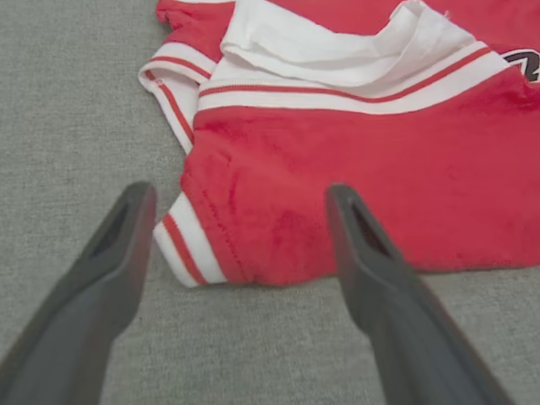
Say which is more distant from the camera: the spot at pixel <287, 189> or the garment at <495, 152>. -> the garment at <495, 152>
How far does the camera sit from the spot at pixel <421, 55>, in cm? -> 20.7 cm
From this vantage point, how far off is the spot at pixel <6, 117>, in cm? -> 19.5 cm
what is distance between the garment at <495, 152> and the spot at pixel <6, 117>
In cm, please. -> 22.6 cm
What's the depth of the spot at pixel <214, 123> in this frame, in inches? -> 7.5 in
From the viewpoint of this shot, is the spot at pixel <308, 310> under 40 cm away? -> yes
